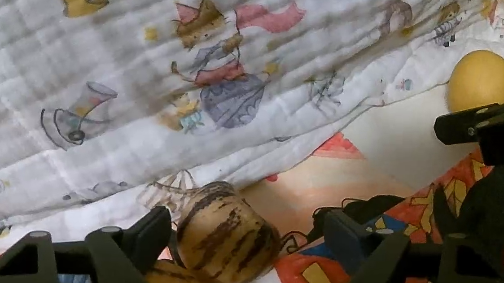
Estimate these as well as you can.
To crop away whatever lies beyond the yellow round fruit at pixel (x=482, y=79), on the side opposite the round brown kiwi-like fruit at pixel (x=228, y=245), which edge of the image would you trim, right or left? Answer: Right
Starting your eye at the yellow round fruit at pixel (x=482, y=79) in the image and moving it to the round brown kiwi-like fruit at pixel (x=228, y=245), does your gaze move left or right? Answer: Left
